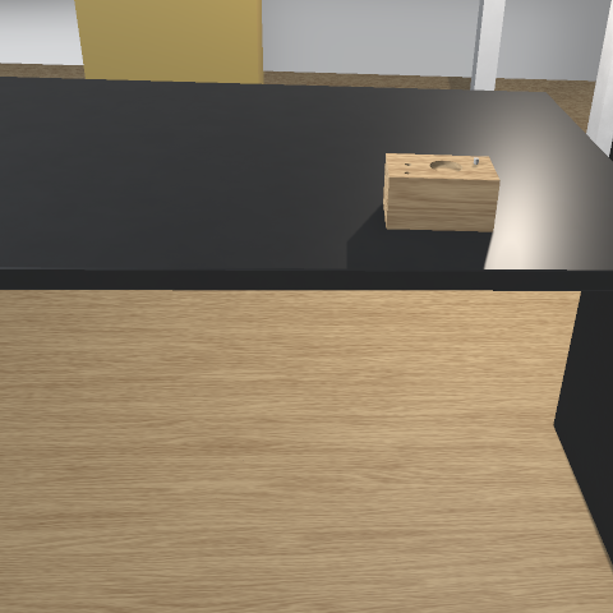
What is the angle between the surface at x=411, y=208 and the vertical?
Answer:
Roughly 0°.
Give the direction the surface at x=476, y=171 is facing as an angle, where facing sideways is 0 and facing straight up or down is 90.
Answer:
Roughly 90°.
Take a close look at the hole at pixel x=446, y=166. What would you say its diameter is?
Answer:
Roughly 1.8 inches.
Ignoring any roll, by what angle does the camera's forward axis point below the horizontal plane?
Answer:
Roughly 31°.
